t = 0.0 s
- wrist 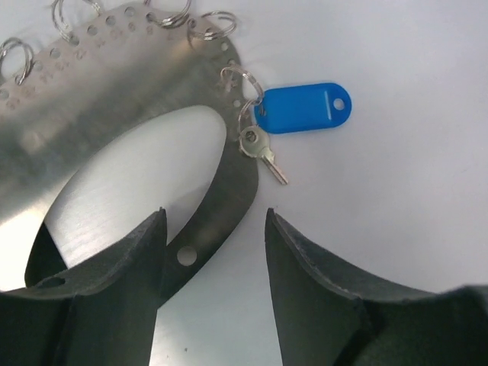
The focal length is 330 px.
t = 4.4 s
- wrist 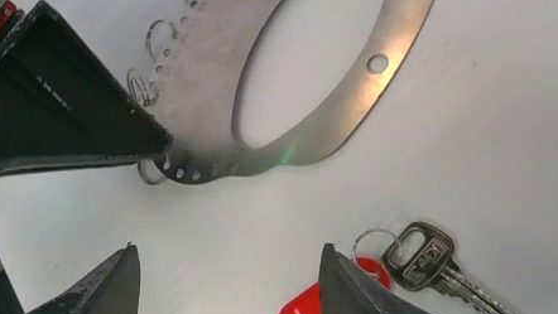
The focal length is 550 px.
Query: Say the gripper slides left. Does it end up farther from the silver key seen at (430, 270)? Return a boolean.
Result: true
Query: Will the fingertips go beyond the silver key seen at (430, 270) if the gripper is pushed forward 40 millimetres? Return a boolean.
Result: true
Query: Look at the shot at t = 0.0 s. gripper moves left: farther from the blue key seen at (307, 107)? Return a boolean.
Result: true
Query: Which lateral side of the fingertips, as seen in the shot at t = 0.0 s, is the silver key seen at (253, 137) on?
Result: right
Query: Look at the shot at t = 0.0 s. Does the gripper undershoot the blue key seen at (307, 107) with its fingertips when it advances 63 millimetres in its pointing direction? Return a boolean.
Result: false
